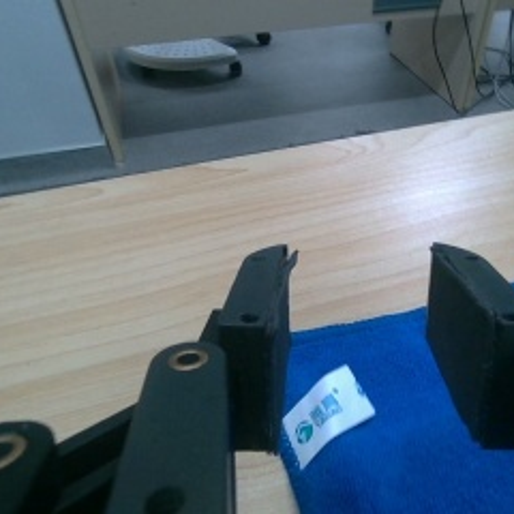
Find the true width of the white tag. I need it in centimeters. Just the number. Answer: 1.9
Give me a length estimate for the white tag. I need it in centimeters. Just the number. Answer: 3.2
